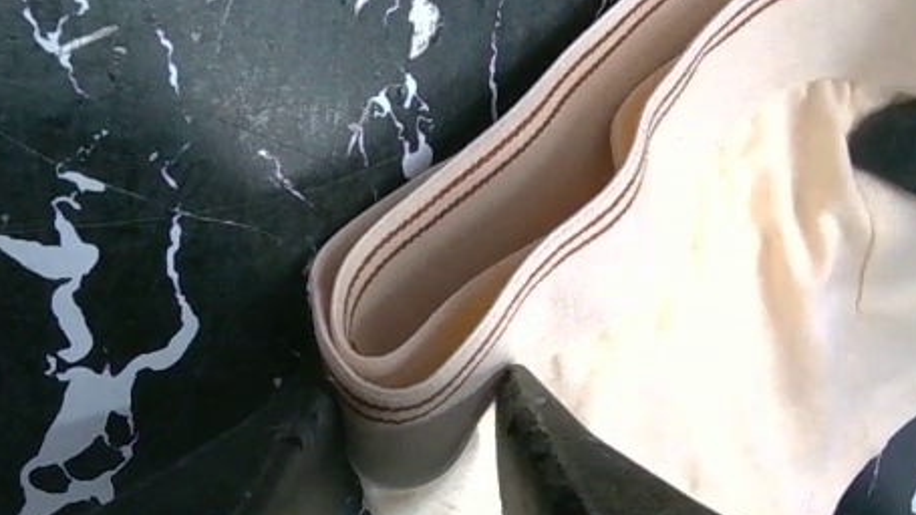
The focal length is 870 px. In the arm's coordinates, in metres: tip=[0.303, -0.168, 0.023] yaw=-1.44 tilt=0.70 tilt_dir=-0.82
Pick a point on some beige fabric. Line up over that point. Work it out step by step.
Beige fabric: at (649, 246)
Where the gripper would land: (415, 377)
Gap right in the picture ≈ 0.051 m
Gap up in the picture ≈ 0.011 m
Picture right, in the arm's axes = (cos(yaw), sin(yaw)) = (cos(-1.44), sin(-1.44)) = (0.130, -0.991)
Picture up, in the arm's axes = (-sin(yaw), cos(yaw)) = (0.991, 0.130)
Move = gap right · picture right + gap up · picture up = 0.051 · (0.130, -0.991) + 0.011 · (0.991, 0.130) = (0.018, -0.049) m
Goal = tip + move = (0.303, -0.168) + (0.018, -0.049) = (0.321, -0.217) m
Distance to move = √(0.018² + (-0.049)²) = 0.052 m
Lined up to begin with (within 0.02 m)? 0.052 ≥ 0.02, so no
